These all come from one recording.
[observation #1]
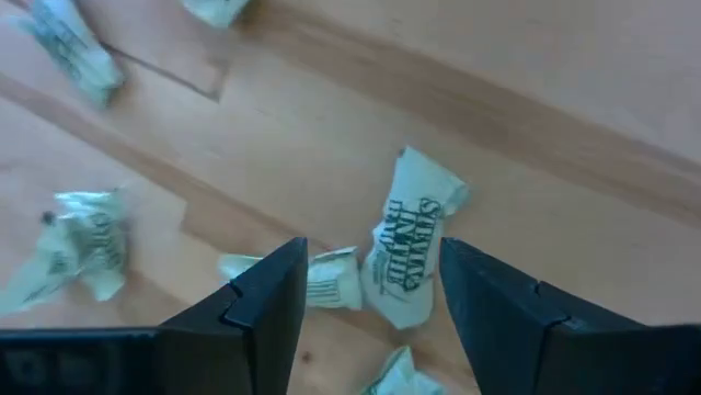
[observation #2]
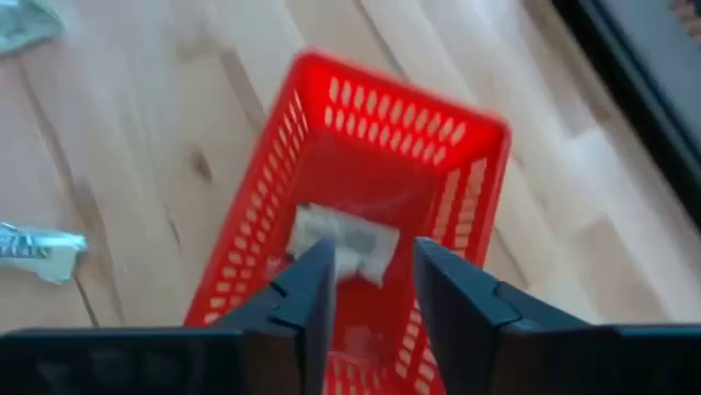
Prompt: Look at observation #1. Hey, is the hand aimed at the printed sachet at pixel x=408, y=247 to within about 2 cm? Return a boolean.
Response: true

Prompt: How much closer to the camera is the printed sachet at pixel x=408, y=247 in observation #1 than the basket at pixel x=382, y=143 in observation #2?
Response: 10.3 cm

